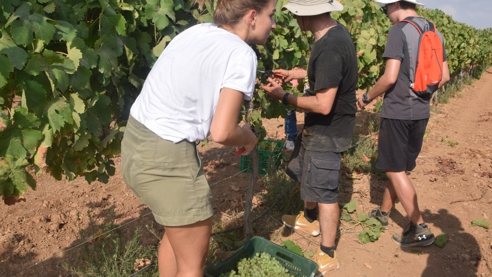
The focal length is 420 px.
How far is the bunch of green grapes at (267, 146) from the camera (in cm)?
494.5
